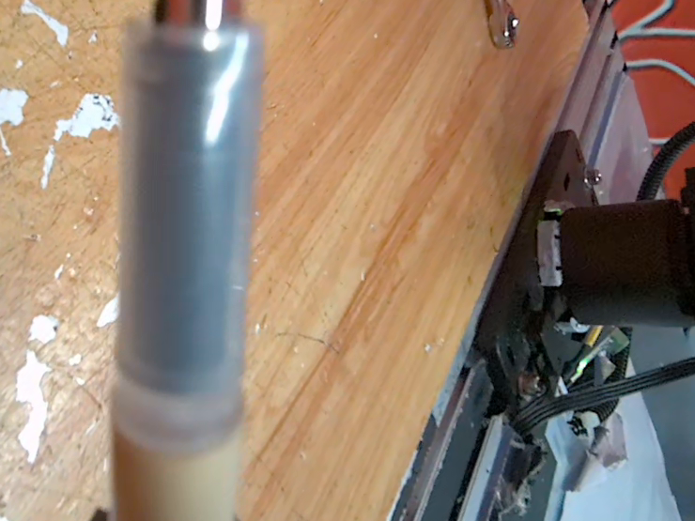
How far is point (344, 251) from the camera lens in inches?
9.96

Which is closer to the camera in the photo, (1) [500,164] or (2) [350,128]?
(2) [350,128]

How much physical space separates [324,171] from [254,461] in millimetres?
101

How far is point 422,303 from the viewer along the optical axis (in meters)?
0.300

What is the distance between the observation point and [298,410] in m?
0.223

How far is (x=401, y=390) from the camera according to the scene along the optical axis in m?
0.281

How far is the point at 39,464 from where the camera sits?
5.50 inches

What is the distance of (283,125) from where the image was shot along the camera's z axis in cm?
22.7

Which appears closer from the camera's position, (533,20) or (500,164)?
(500,164)

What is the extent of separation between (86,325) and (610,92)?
532 mm

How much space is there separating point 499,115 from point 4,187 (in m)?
0.311

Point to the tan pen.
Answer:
[184, 227]

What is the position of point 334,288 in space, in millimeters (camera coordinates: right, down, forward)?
(-7, 9, 247)

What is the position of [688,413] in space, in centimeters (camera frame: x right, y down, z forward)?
(27.9, 11.9, 69.2)

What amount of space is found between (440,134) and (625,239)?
0.116 meters

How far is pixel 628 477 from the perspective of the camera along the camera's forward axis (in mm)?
522

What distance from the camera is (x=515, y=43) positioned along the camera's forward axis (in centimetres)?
42.6
